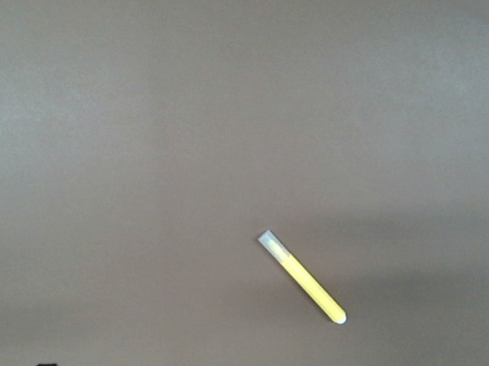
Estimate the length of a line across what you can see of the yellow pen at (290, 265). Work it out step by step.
Physical span ≈ 13.4 cm
Edge pixels: (262, 234), (343, 322)
Span in pixels = √((343 − 262)² + (322 − 234)²) = 120 px
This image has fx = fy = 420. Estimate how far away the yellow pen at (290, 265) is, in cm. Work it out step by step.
Distance = focal length × physical span ÷ span in pixels = 420 × 13.4 ÷ 120 = 46.9 cm
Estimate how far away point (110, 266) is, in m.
0.457
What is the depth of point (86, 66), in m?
0.423
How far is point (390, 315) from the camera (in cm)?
46.9
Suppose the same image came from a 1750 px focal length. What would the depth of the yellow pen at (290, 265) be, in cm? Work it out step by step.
Distance = focal length × physical span ÷ span in pixels = 1750 × 13.4 ÷ 120 = 195.4 cm
